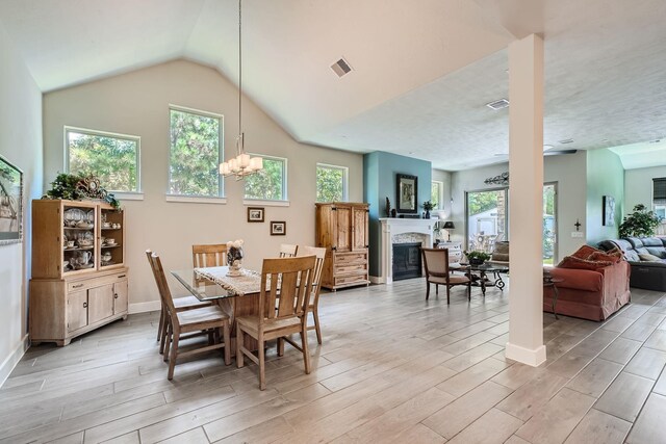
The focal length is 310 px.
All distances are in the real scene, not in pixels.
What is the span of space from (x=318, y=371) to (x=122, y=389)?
1571 mm

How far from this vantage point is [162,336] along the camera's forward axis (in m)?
3.19

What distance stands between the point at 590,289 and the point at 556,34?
3.18 metres

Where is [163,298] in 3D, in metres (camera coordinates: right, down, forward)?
(-1.52, 0.69, 2.80)

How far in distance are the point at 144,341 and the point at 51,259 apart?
4.35 ft

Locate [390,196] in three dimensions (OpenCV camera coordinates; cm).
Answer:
(135, -61, 725)

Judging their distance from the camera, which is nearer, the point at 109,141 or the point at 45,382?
the point at 45,382

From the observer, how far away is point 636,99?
4090mm

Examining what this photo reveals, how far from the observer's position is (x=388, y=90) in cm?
420

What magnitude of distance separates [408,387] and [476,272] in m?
5.98

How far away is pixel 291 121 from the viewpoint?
575 centimetres

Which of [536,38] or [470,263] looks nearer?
[536,38]

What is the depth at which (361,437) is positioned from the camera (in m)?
1.89

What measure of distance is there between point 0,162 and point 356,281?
17.4ft

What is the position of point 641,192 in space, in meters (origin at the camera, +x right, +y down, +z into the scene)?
(8.71, -0.82, 8.78)

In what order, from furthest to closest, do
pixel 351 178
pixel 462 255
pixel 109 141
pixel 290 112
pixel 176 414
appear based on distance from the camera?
pixel 462 255
pixel 351 178
pixel 290 112
pixel 109 141
pixel 176 414

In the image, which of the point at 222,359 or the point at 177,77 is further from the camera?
the point at 177,77

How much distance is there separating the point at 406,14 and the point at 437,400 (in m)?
3.56

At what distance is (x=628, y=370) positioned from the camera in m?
2.74

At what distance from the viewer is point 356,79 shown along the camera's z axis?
4.32 meters

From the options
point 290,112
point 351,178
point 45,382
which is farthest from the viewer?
point 351,178

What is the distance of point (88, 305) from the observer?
3611 millimetres

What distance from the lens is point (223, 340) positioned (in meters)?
3.24
